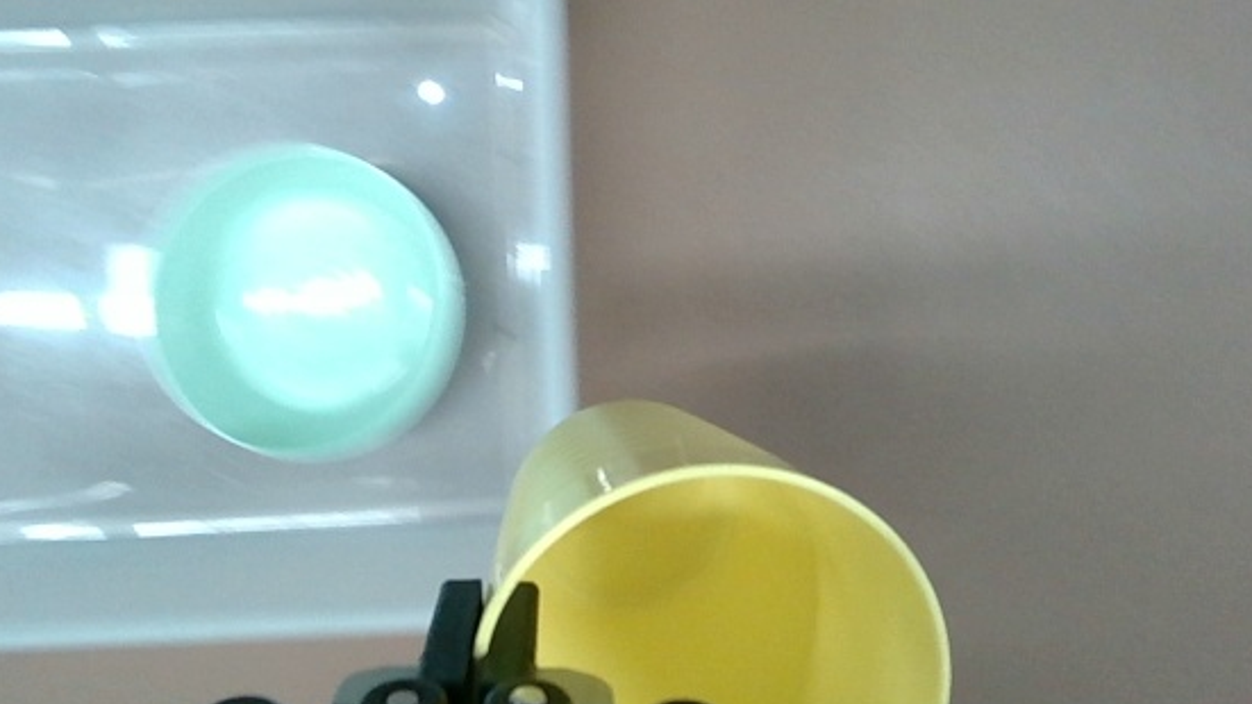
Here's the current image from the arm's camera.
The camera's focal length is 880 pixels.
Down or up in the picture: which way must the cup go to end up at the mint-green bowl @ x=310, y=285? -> up
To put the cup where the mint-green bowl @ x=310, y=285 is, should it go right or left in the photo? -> left
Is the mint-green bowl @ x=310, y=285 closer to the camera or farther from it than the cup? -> farther
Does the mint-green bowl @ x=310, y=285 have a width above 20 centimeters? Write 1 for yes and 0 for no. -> 0
